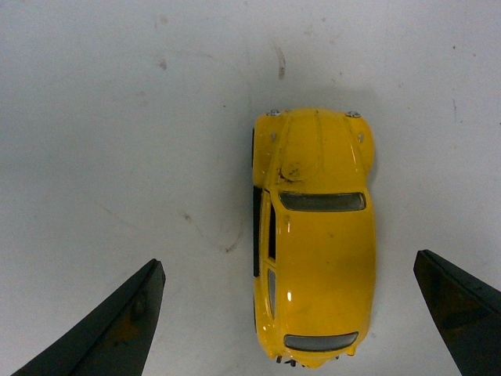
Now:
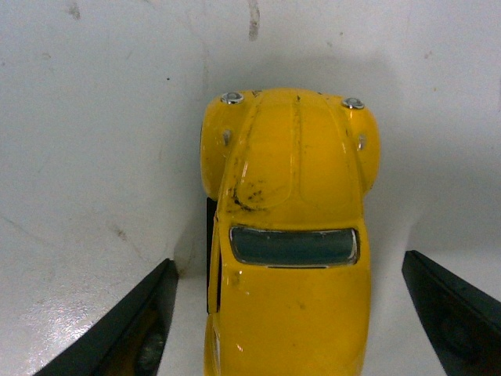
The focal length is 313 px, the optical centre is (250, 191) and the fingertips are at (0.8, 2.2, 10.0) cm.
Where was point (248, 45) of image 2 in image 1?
[278, 82]
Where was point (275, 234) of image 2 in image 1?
[308, 196]
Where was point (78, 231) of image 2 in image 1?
[156, 216]
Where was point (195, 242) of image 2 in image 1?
[242, 222]
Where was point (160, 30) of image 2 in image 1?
[219, 74]
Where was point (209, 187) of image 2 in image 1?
[259, 174]
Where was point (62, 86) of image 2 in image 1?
[151, 113]
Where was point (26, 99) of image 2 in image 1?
[126, 123]
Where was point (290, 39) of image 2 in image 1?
[306, 78]
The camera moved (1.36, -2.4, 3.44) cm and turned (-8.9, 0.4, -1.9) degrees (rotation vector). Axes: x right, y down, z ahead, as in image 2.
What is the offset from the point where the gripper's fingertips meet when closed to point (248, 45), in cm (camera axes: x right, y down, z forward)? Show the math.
In image 1: (278, 82)
Lens distortion: small
Corrected for the turn = (278, 82) rotated by (8.9, -0.4, 1.9) degrees = (282, 25)
Shift in x = 282 - 248 = 34 px
Pixels from centre = 282 - 250 = 32 px
Depth = (focal length * move right - pixels from centre * move ahead) / shift = (313 * 1.36 - 32 * 3.44) / 34 = (425.68 - 110.08) / 34 = 315.6 / 34 = 9.3 cm
Right of the camera = (x - centre x) * depth / focal length = (248 - 250) * 9.3 / 313 = -0.1 cm
Down from the camera = (y - centre y) * depth / focal length = (45 - 191) * 9.3 / 313 = -4.3 cm
From the fingertips = (right, down, depth) - fingertips = (-0.1, -4.3, 9.3) - (0.8, 2.2, 10.0) = (-0.9, -6.5, -0.7) cm
Between the fingers? no
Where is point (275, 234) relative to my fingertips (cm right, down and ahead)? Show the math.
In image 1: (308, 196)
Lens distortion: small
Corrected for the turn = (308, 196) rotated by (8.9, -0.4, 1.9) degrees = (307, 149)
Shift in y = 149 - 234 = -85 px
Pixels from centre = 149 - 191 = -42 px
Depth = (focal length * move down - pixels from centre * move ahead) / shift = (313 * (-2.4) - (-42) * 3.44) / (-85) = (-751.2 - (-144.48)) / (-85) = -606.72 / (-85) = 7.1 cm
Right of the camera = (x - centre x) * depth / focal length = (275 - 250) * 7.1 / 313 = 0.6 cm
Down from the camera = (y - centre y) * depth / focal length = (234 - 191) * 7.1 / 313 = 1.0 cm
From the fingertips = (right, down, depth) - fingertips = (0.6, 1.0, 7.1) - (0.8, 2.2, 10.0) = (-0.2, -1.2, -2.9) cm
Between the fingers? no
